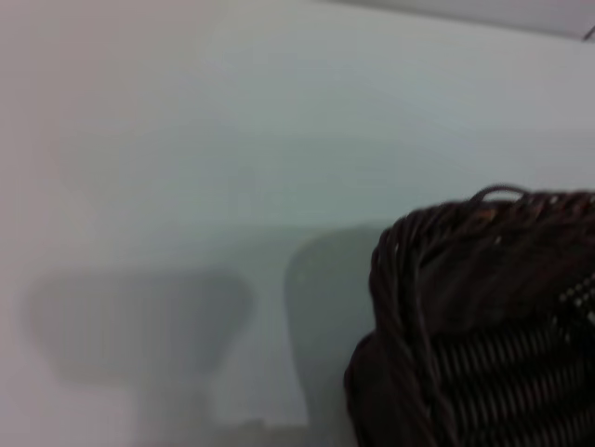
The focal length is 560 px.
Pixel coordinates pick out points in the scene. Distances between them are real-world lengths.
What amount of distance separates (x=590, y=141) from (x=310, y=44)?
21.6 centimetres

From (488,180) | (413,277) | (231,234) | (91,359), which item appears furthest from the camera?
(488,180)

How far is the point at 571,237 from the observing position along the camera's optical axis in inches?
9.72

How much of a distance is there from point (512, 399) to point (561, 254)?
0.076 meters

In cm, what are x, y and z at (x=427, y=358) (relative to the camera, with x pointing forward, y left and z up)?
(18.2, -4.3, -4.3)

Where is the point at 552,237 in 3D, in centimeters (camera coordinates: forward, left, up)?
(24.1, -11.0, -0.5)

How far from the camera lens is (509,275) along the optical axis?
10.28 inches

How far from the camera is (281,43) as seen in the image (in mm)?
390

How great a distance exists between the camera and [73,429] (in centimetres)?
24.0

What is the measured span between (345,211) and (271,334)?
0.091 m

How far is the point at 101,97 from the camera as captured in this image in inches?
12.69

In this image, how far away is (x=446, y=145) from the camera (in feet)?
1.255

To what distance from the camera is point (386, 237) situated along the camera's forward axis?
0.200m

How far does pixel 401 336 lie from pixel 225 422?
4.37 inches

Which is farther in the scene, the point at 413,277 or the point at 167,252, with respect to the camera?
the point at 167,252

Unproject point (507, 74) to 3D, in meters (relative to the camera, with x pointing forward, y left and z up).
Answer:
(0.436, -0.165, 0.115)

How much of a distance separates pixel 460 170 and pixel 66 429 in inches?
10.74

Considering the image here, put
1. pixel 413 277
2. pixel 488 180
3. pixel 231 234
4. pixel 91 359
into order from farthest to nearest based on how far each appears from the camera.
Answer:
pixel 488 180 > pixel 231 234 > pixel 91 359 > pixel 413 277

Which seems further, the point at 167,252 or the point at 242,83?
the point at 242,83

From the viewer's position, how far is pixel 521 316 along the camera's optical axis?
305 mm

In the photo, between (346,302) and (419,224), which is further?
(346,302)

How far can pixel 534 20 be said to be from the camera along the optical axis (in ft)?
1.534

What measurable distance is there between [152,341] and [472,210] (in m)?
0.155
